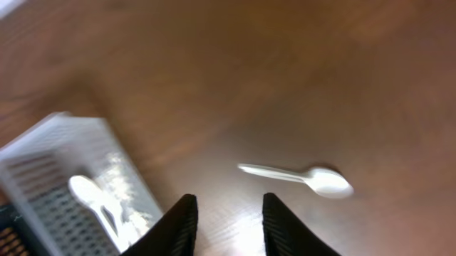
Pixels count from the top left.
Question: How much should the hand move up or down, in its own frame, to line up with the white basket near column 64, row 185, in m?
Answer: down 0.173 m

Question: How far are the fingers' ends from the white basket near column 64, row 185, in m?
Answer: 0.391 m

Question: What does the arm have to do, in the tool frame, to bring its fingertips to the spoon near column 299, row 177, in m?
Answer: right 0.117 m; down 0.156 m; forward 0.232 m

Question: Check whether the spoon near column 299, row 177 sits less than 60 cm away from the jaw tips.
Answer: yes

